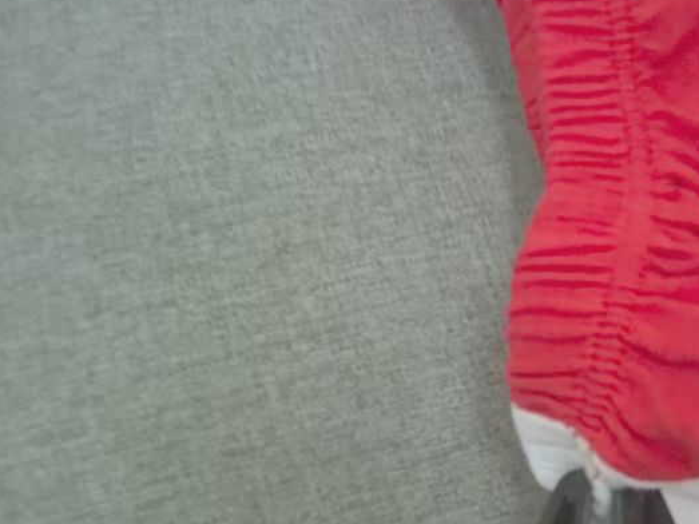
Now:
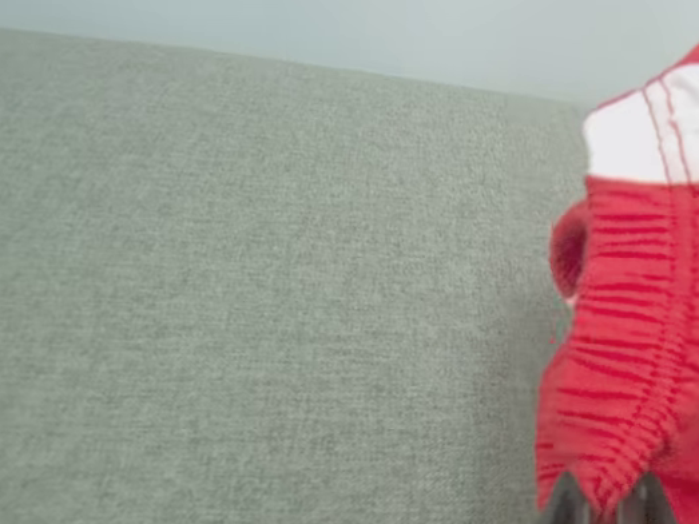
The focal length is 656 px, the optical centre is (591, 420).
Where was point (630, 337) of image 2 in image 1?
moved
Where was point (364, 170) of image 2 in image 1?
out of view
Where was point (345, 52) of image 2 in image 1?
out of view
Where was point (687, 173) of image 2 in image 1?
out of view
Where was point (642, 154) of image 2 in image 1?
out of view
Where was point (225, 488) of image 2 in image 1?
out of view
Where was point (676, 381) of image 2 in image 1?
moved
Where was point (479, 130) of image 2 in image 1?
out of view
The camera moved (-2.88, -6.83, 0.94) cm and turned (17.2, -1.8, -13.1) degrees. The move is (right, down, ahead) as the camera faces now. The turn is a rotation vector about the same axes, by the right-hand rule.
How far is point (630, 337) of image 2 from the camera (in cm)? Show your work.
In image 1: it moved, so can't triangulate
Estimated depth ≈ 10.5 cm
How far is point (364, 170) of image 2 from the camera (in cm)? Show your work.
In image 1: out of view, so can't triangulate
Estimated depth ≈ 21.6 cm
